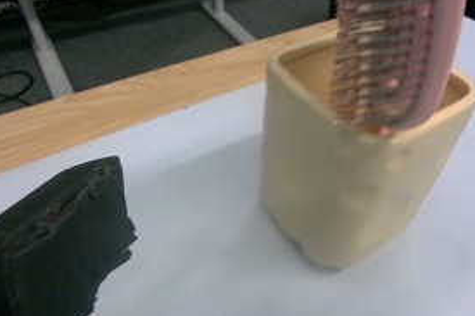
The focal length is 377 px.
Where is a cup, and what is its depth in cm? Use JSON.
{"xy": [358, 166], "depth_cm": 15.5}
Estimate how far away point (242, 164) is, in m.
0.281
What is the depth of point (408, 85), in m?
0.113
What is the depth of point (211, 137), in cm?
30.0
